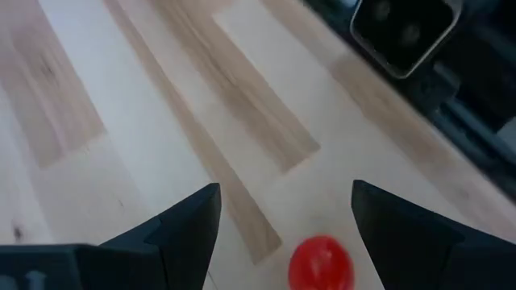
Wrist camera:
Is the small red tomato sitting left or right of the fingertips? Tell me briefly.
=> I'm going with right.
